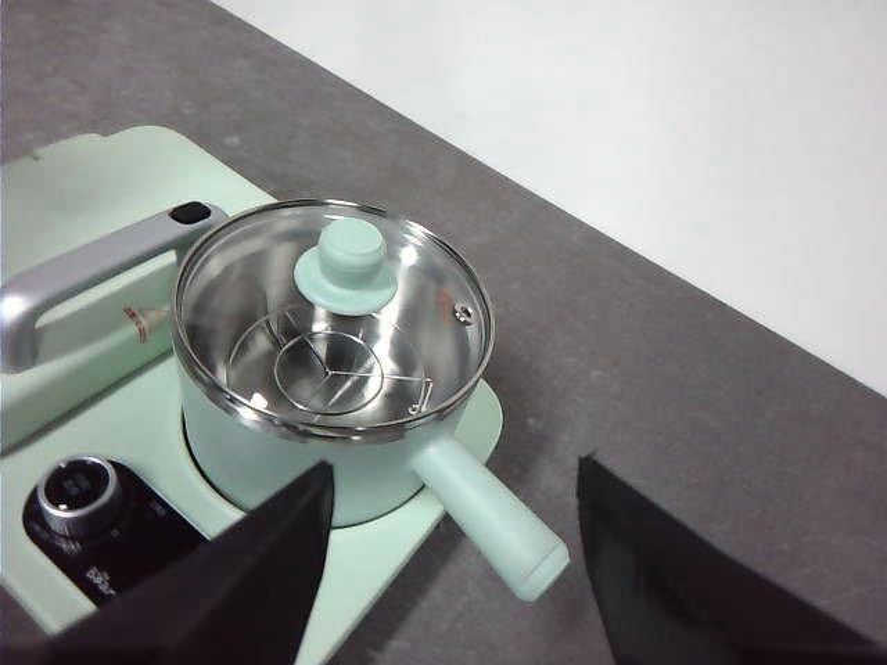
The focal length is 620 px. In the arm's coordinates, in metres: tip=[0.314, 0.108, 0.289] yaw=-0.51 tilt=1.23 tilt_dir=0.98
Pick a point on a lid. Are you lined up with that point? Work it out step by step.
Lid: pixel (319, 347)
Spot straight below the gripper: below the image
Gap right in the image ≈ -0.047 m
Gap up in the image ≈ 0.199 m
Image right, in the arm's axes = (cos(yaw), sin(yaw)) = (cos(-0.51), sin(-0.51)) = (0.873, -0.488)
Image up, in the arm's axes = (-sin(yaw), cos(yaw)) = (0.488, 0.873)
Move = gap right × image right + gap up × image up = -0.047 × (0.873, -0.488) + 0.199 × (0.488, 0.873) = (0.056, 0.197) m
Target = tip + move = (0.314, 0.108) + (0.056, 0.197) = (0.370, 0.305) m
Distance to move = √(0.056² + 0.197²) = 0.205 m
Lined up (within 0.02 m)? 0.205 ≥ 0.02, so no
